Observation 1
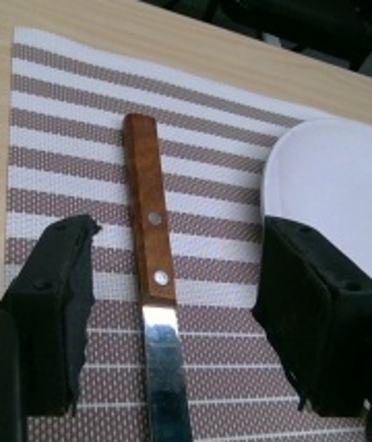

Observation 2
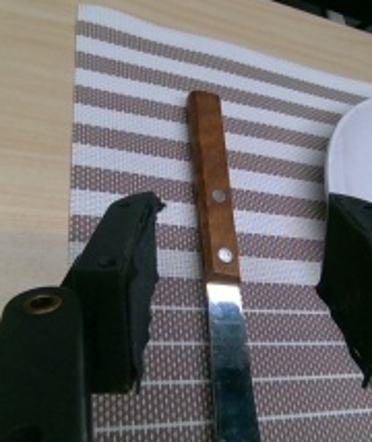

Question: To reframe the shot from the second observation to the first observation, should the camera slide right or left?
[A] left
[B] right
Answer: B

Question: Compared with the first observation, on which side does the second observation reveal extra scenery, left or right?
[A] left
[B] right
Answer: A

